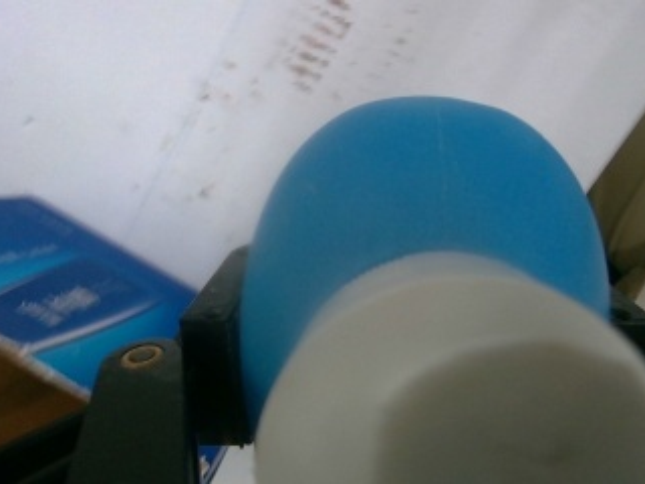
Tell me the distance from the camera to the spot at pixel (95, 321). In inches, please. 10.7 in.
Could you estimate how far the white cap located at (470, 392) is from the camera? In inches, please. 2.2 in.
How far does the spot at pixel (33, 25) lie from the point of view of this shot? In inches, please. 14.2 in.
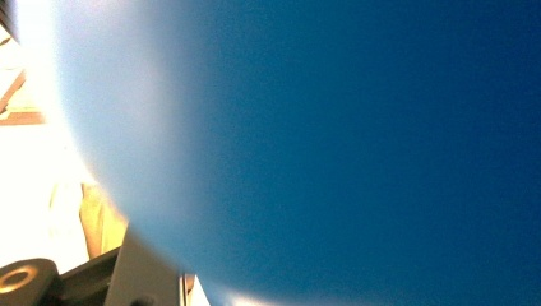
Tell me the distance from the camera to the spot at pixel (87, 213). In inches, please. 14.1 in.
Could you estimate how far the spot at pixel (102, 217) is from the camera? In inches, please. 14.2 in.
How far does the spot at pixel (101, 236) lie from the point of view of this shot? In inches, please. 13.8 in.
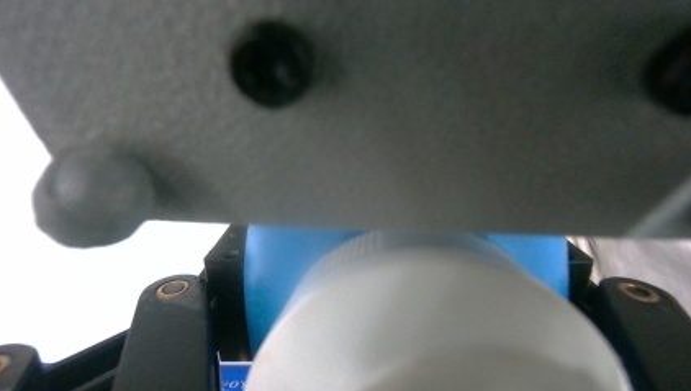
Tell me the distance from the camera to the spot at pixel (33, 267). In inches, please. 12.6 in.
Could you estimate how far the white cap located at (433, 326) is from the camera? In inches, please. 2.2 in.
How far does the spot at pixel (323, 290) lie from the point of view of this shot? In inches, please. 2.6 in.
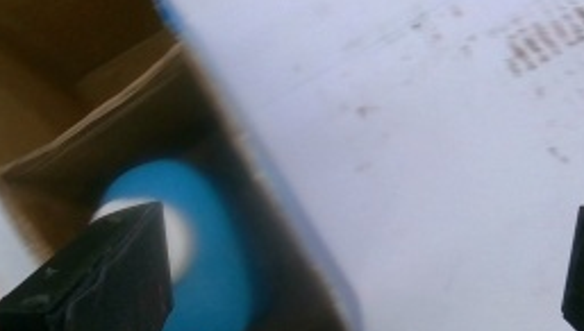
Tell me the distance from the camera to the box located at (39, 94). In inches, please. 12.0 in.
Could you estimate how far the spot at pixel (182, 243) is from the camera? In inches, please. 7.2 in.
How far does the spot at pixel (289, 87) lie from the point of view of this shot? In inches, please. 14.7 in.
